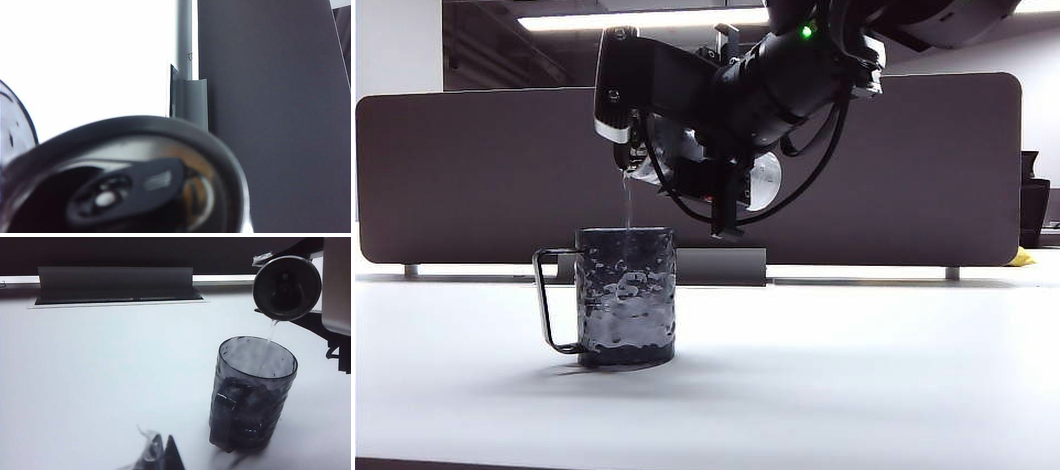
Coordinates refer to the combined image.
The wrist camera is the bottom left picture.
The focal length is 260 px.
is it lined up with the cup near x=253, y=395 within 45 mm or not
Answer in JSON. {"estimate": false}
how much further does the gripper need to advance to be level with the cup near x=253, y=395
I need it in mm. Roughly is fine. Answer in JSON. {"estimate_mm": 118}
